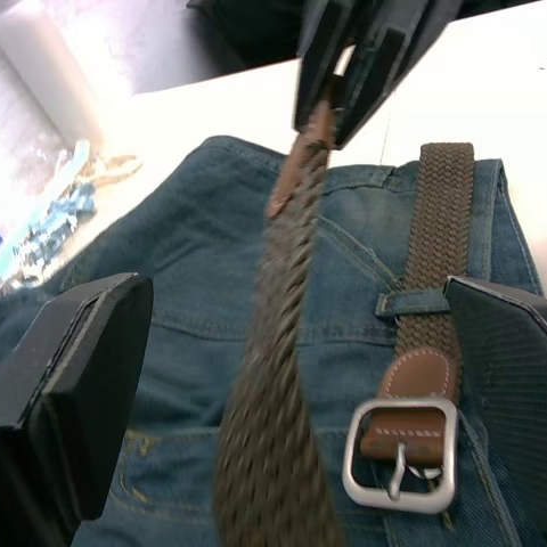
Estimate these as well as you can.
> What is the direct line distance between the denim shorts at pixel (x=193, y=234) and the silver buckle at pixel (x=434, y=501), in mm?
232 millimeters
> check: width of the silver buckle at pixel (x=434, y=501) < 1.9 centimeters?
no
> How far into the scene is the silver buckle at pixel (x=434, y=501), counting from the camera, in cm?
15 centimeters
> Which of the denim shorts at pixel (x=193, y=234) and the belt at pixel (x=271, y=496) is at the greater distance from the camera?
the denim shorts
